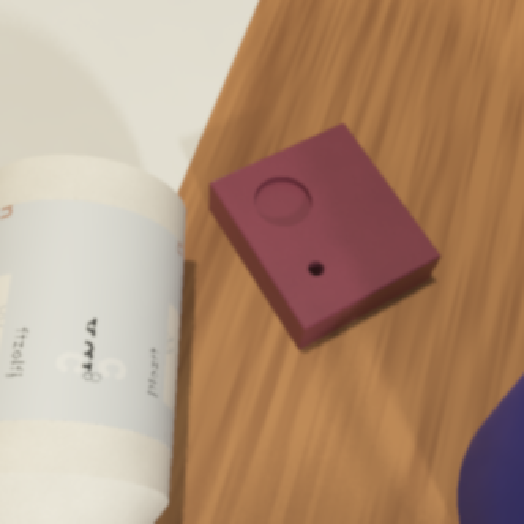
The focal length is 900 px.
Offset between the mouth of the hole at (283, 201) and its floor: 0.004 m
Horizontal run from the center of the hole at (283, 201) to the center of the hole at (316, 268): 0.028 m
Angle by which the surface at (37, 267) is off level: 10°
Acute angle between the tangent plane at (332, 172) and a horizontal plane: 0°
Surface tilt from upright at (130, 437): 47°
